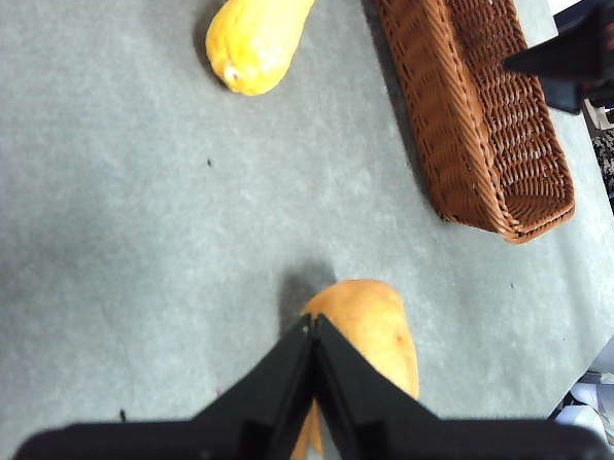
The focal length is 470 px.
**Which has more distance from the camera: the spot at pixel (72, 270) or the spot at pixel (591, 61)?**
spot at pixel (591, 61)

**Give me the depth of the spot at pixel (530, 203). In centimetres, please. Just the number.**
43.8

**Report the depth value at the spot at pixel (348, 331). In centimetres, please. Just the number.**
21.5

